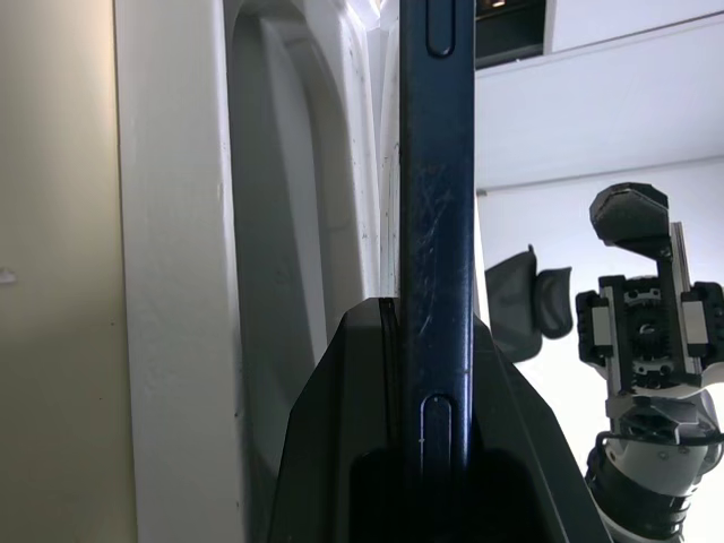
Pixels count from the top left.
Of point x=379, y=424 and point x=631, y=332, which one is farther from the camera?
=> point x=631, y=332
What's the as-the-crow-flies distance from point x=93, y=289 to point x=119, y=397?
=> around 0.021m
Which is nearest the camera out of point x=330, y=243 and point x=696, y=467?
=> point x=330, y=243
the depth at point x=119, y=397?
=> around 0.084m
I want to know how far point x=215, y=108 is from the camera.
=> around 0.080m
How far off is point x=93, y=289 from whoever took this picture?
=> around 0.082m
